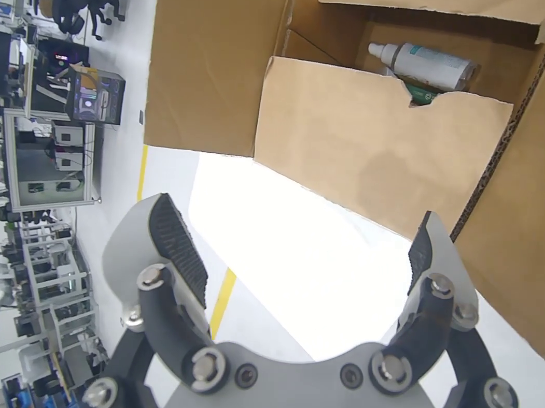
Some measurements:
I'm about to grab the bottle. How wide is it? (in cm) No need to be exact. Return JSON.

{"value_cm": 4}

Actual length of the bottle, please. (in cm) No need to be exact. Return JSON.

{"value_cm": 14}

